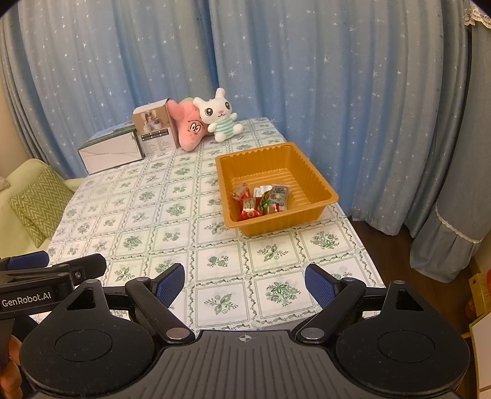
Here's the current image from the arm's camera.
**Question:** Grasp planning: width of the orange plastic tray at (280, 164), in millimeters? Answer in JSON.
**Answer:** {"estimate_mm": 217}

